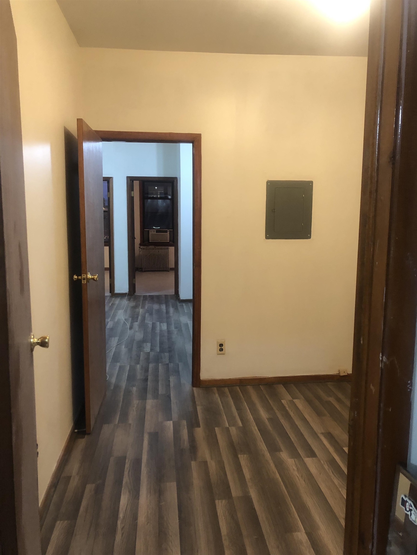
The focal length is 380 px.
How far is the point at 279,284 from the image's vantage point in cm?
314

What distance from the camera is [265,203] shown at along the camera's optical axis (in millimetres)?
3020

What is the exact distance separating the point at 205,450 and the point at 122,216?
15.9 feet

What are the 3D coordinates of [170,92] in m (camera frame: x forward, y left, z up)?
(2.84, 0.28, 1.40)

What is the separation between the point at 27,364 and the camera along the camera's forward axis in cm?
114

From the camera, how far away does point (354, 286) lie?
324cm

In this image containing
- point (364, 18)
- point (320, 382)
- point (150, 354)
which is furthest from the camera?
point (150, 354)

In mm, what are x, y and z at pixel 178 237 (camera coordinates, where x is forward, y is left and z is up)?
(6340, 511, 678)

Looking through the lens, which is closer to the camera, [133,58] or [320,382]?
[133,58]

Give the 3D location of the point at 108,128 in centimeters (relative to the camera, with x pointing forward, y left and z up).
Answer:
(284, 76, 113)

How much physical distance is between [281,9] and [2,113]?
6.54 feet

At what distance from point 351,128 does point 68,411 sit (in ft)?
9.66

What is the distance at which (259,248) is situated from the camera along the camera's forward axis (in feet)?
10.1

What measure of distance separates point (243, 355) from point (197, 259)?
2.99 ft

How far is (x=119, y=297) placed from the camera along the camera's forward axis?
6.43 meters

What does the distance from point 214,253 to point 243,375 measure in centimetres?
107

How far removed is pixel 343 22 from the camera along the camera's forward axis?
2.35 m

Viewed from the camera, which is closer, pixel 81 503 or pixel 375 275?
pixel 375 275

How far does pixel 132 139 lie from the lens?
286cm

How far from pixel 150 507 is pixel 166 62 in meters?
2.90

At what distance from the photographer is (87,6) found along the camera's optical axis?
7.20ft

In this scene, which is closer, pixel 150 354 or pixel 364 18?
pixel 364 18

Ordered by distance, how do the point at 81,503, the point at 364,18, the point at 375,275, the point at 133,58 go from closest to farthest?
the point at 375,275 < the point at 81,503 < the point at 364,18 < the point at 133,58
